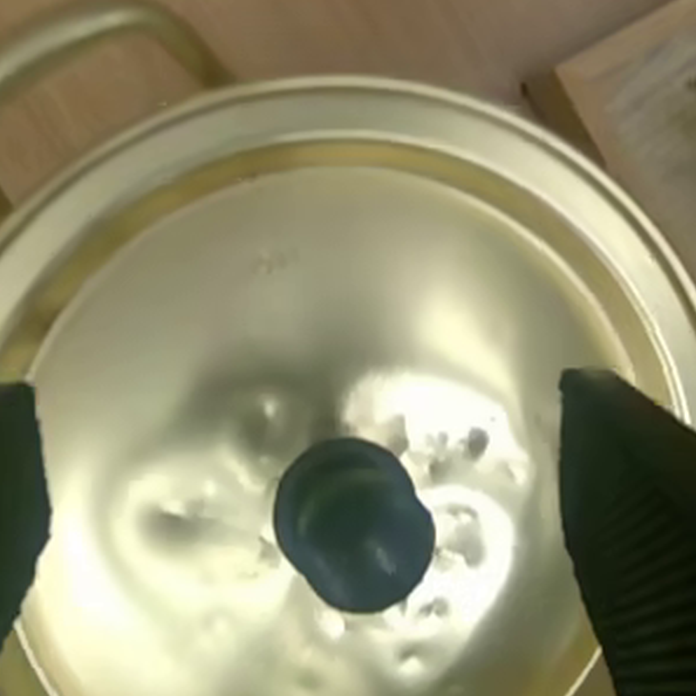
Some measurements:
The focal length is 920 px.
| required jaw opening for the knob at (357, 526) | 3.1 centimeters. |
| viewer distance to the knob at (357, 526) | 15.1 centimeters. |
| line length the knob at (357, 526) to the lid at (324, 385) | 3.3 centimeters. |
